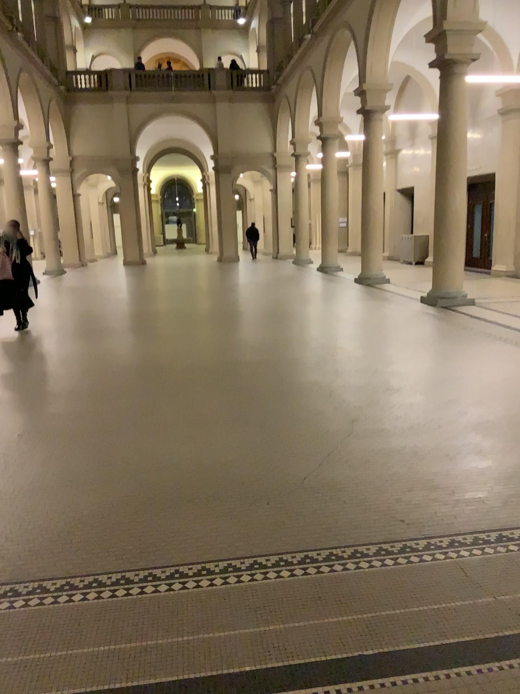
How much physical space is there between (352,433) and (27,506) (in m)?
2.27

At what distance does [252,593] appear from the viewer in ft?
8.18

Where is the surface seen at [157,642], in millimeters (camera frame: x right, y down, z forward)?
(-393, 1168, 2219)

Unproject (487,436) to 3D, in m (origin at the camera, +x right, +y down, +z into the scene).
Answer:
(1.63, 0.69, 4.11)

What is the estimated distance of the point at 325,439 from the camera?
4.21 meters

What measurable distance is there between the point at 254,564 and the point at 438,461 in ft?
5.27

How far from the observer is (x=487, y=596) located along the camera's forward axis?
2410 millimetres

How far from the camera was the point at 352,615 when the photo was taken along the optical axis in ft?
7.66

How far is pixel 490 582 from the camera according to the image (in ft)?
8.18

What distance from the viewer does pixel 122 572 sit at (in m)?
2.67

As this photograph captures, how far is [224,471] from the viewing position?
3.73 m

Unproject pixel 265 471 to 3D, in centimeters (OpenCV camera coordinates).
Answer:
(4, 86, 372)

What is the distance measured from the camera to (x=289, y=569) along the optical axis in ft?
8.73

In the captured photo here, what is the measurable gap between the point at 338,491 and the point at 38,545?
1675 mm

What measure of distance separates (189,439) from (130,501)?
97cm

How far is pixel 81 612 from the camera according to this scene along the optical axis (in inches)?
94.5

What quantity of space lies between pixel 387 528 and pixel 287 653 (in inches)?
40.2
